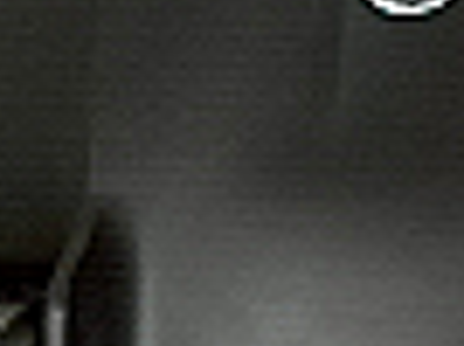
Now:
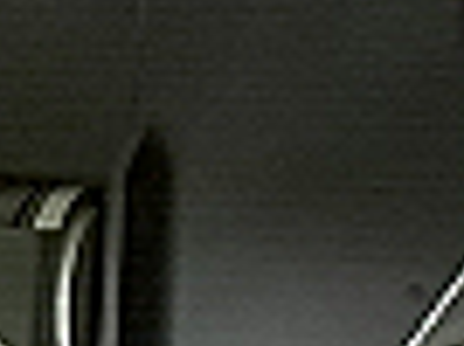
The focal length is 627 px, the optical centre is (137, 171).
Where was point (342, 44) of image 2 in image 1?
[335, 111]
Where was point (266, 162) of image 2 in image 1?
[244, 260]
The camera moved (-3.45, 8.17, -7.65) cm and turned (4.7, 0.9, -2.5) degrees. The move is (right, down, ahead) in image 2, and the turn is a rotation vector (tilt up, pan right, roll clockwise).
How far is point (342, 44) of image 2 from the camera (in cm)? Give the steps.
In image 1: (335, 111)
Lens distortion: small
With the camera's turn undone = (335, 111) rotated by (-4.7, -0.9, 2.5) degrees = (325, 171)
Parallax in y = 171 - 44 = 127 px
Pixels from centre = 171 - 171 = 0 px
Depth = (focal length · move down - pixels from centre · move ahead) / parallax = (627 · 8.17 - 0 · (-7.65)) / 127 = (5122.59 - 0) / 127 = 5122.59 / 127 = 40.3 cm
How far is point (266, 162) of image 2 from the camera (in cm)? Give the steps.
In image 1: (244, 260)
Lens distortion: small
With the camera's turn undone = (244, 260) rotated by (-4.7, -0.9, 2.5) degrees = (230, 317)
Parallax in y = 317 - 162 = 155 px
Pixels from centre = 317 - 171 = 146 px
Depth = (focal length · move down - pixels from centre · move ahead) / parallax = (627 · 8.17 - 146 · (-7.65)) / 155 = (5122.59 - (-1116.9)) / 155 = 6239.49 / 155 = 40.3 cm
